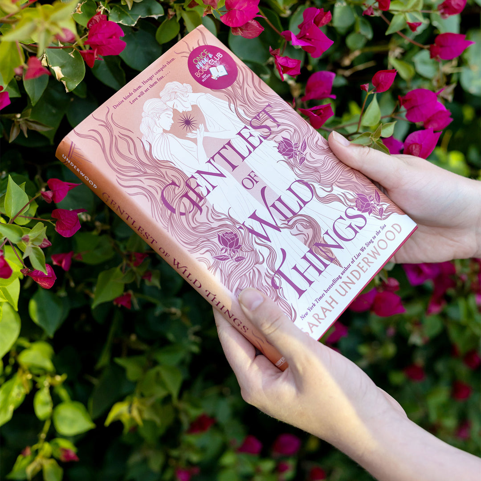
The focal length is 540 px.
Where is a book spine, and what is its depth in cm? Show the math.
Location: (167, 250)
Opposite edges: (59, 144), (287, 365)
Size in pixels = sqrt((287 - 59)^2 + (365 - 144)^2) = 318 px
True size ≈ 21.8 cm
Depth = focal length * true size / size in pixels = 540 * 21.8 / 318 = 37.0 cm
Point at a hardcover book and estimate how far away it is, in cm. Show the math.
Location: (236, 187)
Opposite edges: (114, 96), (364, 286)
Size in pixels = sqrt((364 - 114)^2 + (286 - 96)^2) = 314 px
True size ≈ 22.0 cm
Depth = focal length * true size / size in pixels = 540 * 22.0 / 314 = 37.8 cm
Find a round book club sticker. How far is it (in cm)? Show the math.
Location: (212, 67)
Opposite edges: (190, 54), (234, 80)
Size in pixels = sqrt((234 - 190)^2 + (80 - 54)^2) = 51 px
True size ≈ 3.8 cm
Depth = focal length * true size / size in pixels = 540 * 3.8 / 51 = 40.2 cm
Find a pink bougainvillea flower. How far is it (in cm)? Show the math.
Location: (311, 32)
Opposite edges: (306, 51), (318, 8)
Size in pixels = sqrt((318 - 306)^2 + (51 - 8)^2) = 45 px
True size ≈ 3.2 cm
Depth = focal length * true size / size in pixels = 540 * 3.2 / 45 = 38.4 cm
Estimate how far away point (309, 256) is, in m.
0.380
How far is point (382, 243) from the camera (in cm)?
38.6
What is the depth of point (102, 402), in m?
0.491
